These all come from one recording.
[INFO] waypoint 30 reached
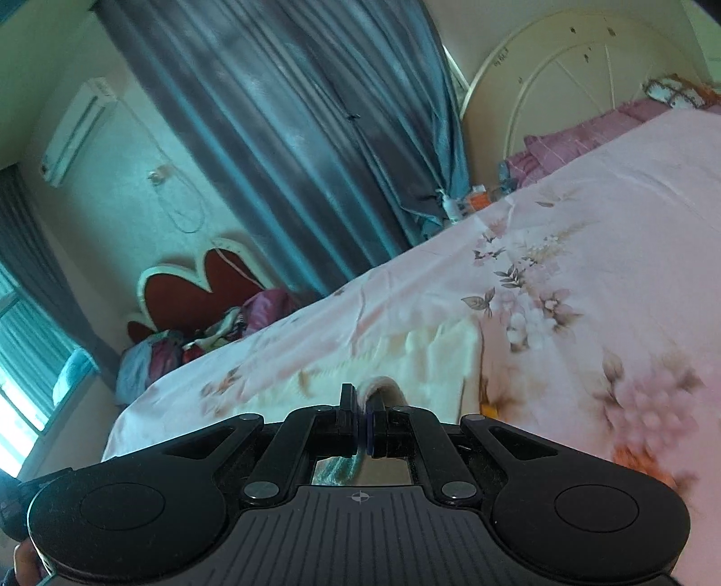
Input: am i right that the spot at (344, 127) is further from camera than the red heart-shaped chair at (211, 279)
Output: no
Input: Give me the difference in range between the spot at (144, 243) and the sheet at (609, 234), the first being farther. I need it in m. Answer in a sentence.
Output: Behind the sheet at (609, 234), at a greater camera distance, sits the spot at (144, 243), by 1.56 metres.
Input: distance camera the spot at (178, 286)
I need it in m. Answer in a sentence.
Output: Relative to the camera, the spot at (178, 286) sits at a depth of 2.00 metres.
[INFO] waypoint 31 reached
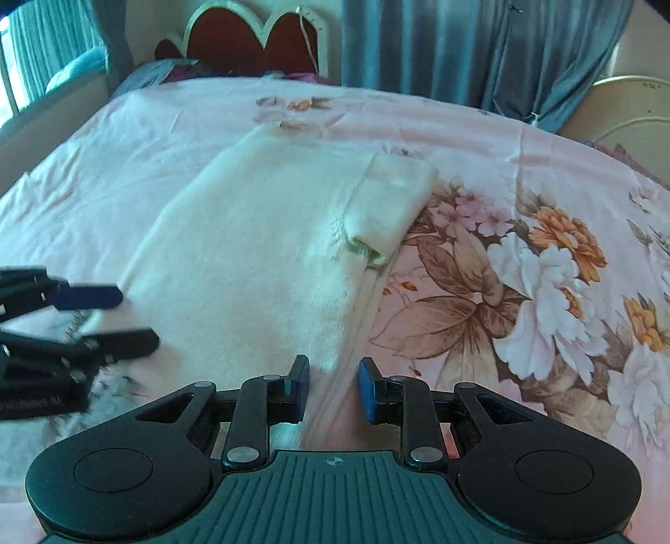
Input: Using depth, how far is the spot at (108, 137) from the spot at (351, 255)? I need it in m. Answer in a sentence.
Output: Measured in 3D, the distance from the spot at (108, 137) to the spot at (351, 255) is 0.58 metres.
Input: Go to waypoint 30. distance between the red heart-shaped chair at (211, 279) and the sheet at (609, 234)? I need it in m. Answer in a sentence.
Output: The estimated distance from the sheet at (609, 234) to the red heart-shaped chair at (211, 279) is 2.05 metres.
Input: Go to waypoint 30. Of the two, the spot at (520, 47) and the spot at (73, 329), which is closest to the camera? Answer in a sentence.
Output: Of the spot at (520, 47) and the spot at (73, 329), the shallower in depth is the spot at (520, 47).
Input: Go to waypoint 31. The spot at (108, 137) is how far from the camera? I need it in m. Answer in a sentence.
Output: The distance between the camera and the spot at (108, 137) comes out to 0.43 metres.
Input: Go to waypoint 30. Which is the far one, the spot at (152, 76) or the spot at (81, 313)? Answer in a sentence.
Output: Looking at the spot at (152, 76) and the spot at (81, 313), the one further back is the spot at (81, 313).
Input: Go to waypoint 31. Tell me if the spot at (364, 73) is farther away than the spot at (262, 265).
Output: yes
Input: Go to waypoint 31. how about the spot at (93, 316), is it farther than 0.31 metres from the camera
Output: no
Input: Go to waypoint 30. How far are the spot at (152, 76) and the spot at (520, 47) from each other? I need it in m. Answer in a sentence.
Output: A string stretched from the spot at (152, 76) to the spot at (520, 47) would measure 1.90 metres.
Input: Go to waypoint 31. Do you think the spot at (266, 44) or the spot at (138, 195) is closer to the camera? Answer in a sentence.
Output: Between the spot at (266, 44) and the spot at (138, 195), the one that comes first in depth is the spot at (138, 195).
